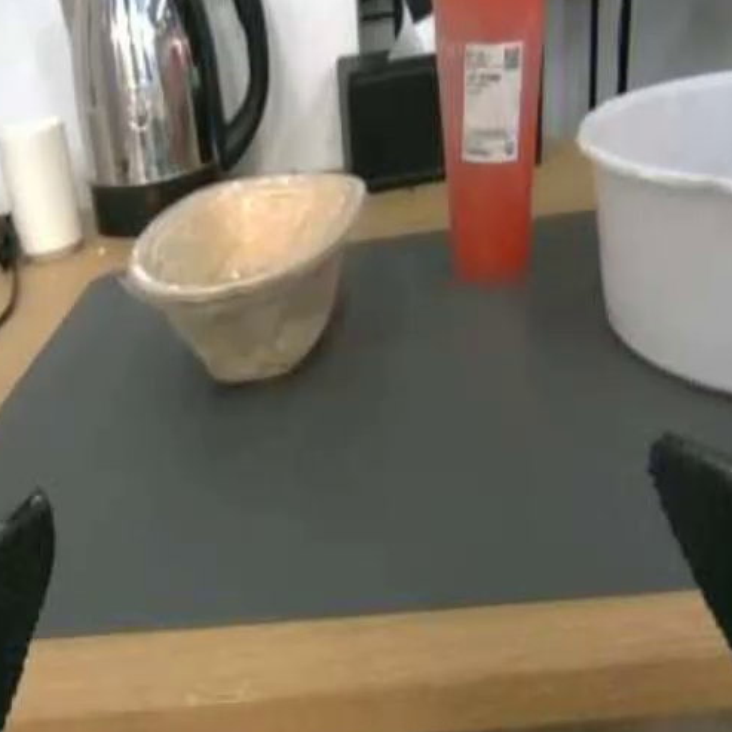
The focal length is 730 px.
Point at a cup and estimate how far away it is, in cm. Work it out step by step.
Location: (33, 150)
Opposite edges: (8, 194), (74, 182)
Size in pixels = √((74 - 8)² + (194 - 182)²) = 67 px
True size ≈ 6.4 cm
Depth = focal length × true size / size in pixels = 730 × 6.4 / 67 = 69.7 cm
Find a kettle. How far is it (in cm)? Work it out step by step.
Location: (162, 140)
Opposite edges: (75, 75), (267, 59)
Size in pixels = √((267 - 75)² + (75 - 59)²) = 193 px
True size ≈ 20.0 cm
Depth = focal length × true size / size in pixels = 730 × 20.0 / 193 = 75.6 cm
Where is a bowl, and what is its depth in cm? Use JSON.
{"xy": [211, 247], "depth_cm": 53.5}
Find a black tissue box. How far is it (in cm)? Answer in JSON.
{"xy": [389, 110], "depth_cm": 73.8}
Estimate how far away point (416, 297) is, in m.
0.535
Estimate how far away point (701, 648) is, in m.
0.254
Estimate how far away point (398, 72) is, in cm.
72.8
